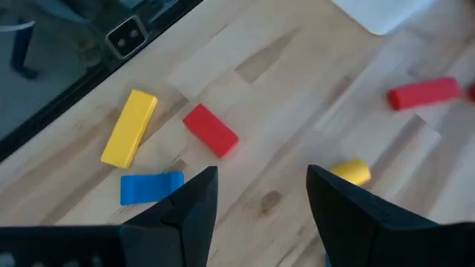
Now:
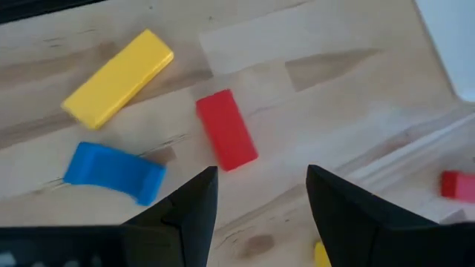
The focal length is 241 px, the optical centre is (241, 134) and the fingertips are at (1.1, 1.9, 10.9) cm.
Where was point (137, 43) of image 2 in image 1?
[130, 101]
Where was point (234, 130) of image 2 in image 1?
[215, 128]
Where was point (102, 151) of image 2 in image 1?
[137, 179]
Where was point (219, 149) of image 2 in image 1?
[210, 145]
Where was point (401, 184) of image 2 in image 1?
[360, 113]
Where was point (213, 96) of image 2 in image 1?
[191, 112]
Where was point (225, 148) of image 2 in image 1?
[214, 143]
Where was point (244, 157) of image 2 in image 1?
[230, 144]
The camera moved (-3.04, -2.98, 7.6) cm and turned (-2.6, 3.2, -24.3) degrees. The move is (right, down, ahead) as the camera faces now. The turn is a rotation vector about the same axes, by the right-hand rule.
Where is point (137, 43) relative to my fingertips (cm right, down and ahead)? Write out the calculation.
In image 1: (130, 101)
Lens distortion: small
With the camera's turn undone = (130, 101) rotated by (2.6, -3.2, 24.3) degrees = (139, 42)
Disparity in x = 139 - 137 = 2 px, too small to triangulate
Depth by eye ≈ 19.5 cm
Right of the camera = (x - centre x) × depth / focal length = (137 - 241) × 19.5 / 241 = -8.4 cm
Down from the camera = (y - centre y) × depth / focal length = (43 - 134) × 19.5 / 241 = -7.4 cm
From the fingertips = (right, down, depth) - fingertips = (-8.4, -7.4, 19.5) - (1.1, 1.9, 10.9) = (-9.5, -9.3, 8.6) cm
Between the fingers? no
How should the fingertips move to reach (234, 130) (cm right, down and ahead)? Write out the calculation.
In image 1: (215, 128)
Lens distortion: small
With the camera's turn undone = (215, 128) rotated by (2.6, -3.2, 24.3) degrees = (209, 104)
Disparity in y = 104 - 130 = -26 px
Pixels from centre = 104 - 134 = -30 px
Depth = (focal length × move down - pixels from centre × move ahead) / disparity = (241 × (-2.98) - (-30) × 7.6) / (-26) = (-718.18 - (-228)) / (-26) = -490.18 / (-26) = 18.9 cm
Right of the camera = (x - centre x) × depth / focal length = (234 - 241) × 18.9 / 241 = -0.5 cm
Down from the camera = (y - centre y) × depth / focal length = (130 - 134) × 18.9 / 241 = -0.3 cm
From the fingertips = (right, down, depth) - fingertips = (-0.5, -0.3, 18.9) - (1.1, 1.9, 10.9) = (-1.6, -2.2, 8.0) cm
Between the fingers? no
